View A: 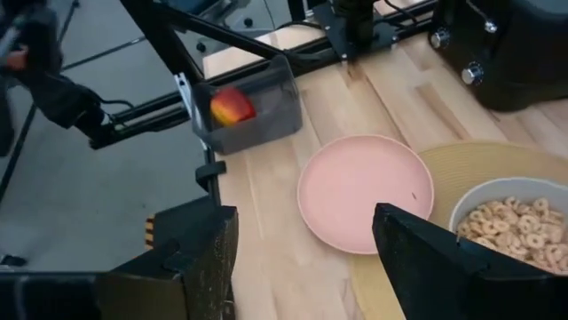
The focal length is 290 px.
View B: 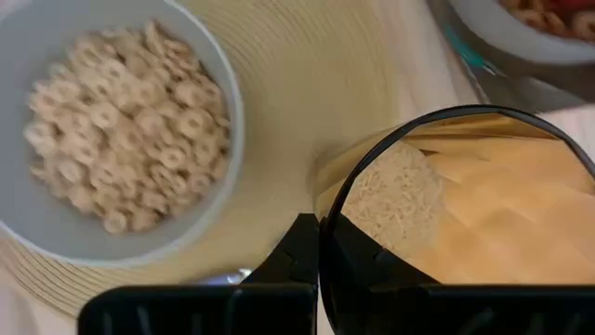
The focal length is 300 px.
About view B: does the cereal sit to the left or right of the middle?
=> left
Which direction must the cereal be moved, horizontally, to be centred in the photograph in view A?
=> left
